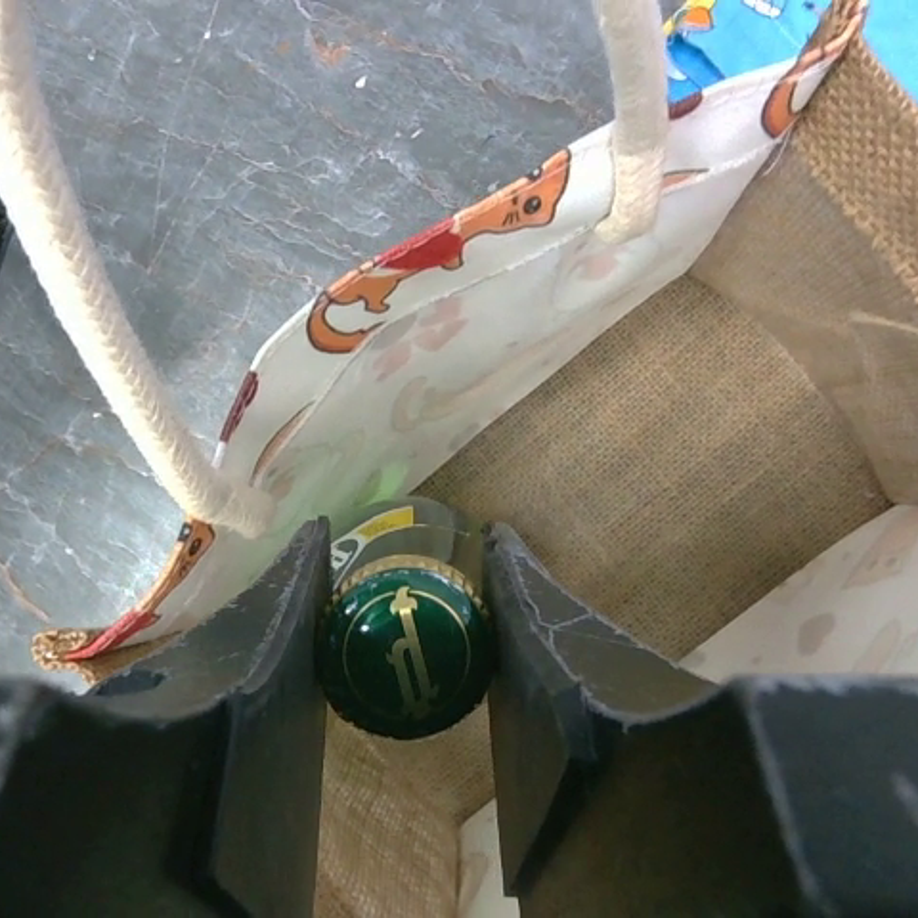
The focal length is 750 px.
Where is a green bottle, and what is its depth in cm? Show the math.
Location: (404, 630)
Edges: (322, 618), (490, 618)
Size in pixels = 490 − 322 = 168 px
Physical size ≈ 2.2 cm
Distance from the camera = focal length × physical size ÷ size in pixels = 750 × 2.2 ÷ 168 = 9.8 cm
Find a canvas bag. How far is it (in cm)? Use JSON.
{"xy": [829, 371], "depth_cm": 25.4}
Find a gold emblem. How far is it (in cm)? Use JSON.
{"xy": [415, 689], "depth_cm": 7.3}
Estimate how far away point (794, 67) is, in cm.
14.1
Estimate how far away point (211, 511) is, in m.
0.144
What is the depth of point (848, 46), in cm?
14.2
